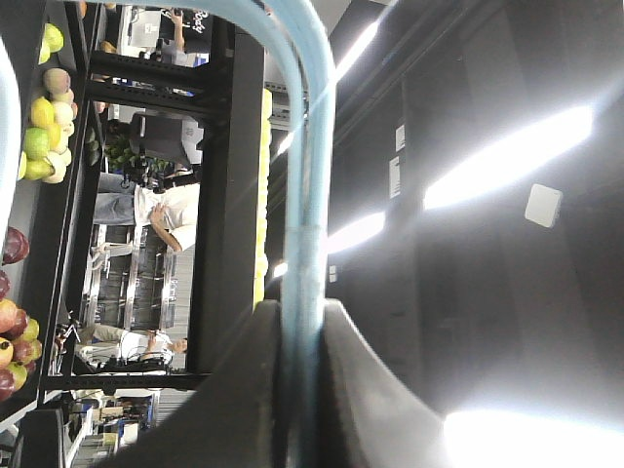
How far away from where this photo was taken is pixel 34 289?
58.01 inches

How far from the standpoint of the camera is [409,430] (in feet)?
0.225

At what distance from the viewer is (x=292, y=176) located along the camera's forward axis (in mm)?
111

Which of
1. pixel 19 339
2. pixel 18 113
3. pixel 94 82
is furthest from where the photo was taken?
pixel 94 82

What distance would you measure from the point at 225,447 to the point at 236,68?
1.615 meters

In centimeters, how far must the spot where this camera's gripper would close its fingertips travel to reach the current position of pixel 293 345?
2.2

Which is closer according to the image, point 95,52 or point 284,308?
point 284,308

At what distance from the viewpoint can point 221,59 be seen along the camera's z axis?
191.4cm

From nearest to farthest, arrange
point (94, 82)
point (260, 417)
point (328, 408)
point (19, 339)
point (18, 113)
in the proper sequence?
1. point (260, 417)
2. point (328, 408)
3. point (18, 113)
4. point (19, 339)
5. point (94, 82)

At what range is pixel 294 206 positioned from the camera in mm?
108

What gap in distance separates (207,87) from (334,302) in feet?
6.458

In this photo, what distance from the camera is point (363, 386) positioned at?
3.18 inches

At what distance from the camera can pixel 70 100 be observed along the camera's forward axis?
1517mm

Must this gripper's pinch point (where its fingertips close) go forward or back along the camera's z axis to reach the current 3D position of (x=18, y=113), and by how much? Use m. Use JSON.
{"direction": "forward", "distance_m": 0.100}

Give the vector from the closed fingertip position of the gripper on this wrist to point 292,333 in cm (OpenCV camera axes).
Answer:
(-0.2, -0.5, -2.0)

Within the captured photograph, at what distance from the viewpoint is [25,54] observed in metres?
1.042

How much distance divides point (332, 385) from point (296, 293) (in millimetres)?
21

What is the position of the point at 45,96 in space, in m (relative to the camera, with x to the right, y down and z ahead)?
(-0.757, -0.348, 1.441)

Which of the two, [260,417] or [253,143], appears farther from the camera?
[253,143]

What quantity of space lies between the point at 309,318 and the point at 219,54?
75.81 inches

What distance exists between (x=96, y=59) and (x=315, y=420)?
6.543 feet

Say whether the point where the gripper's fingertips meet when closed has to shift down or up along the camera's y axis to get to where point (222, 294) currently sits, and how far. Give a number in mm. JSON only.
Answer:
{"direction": "down", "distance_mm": 211}

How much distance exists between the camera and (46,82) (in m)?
1.397

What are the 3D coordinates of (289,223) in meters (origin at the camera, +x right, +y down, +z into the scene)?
(-0.002, 0.002, 0.105)

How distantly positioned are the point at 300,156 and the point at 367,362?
0.048 meters

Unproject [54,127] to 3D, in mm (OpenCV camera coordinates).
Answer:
(-696, -243, 1373)
